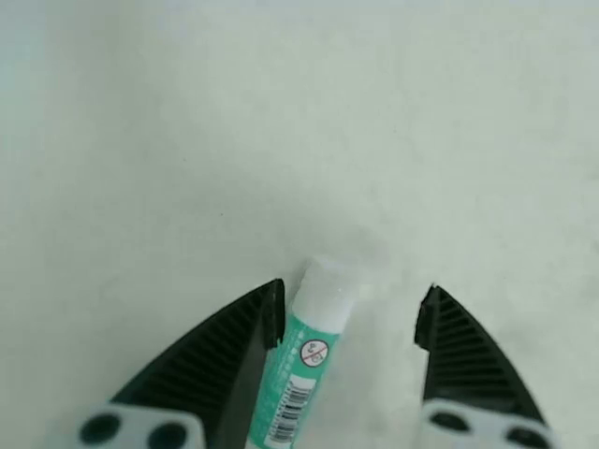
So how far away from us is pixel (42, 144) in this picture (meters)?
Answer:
0.173m
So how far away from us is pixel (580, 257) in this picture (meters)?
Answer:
0.142m
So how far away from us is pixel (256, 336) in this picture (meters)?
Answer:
0.113m
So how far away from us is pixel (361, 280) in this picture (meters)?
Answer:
0.155m
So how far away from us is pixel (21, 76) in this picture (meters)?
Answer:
0.172m
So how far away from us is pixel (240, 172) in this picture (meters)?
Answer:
0.160m
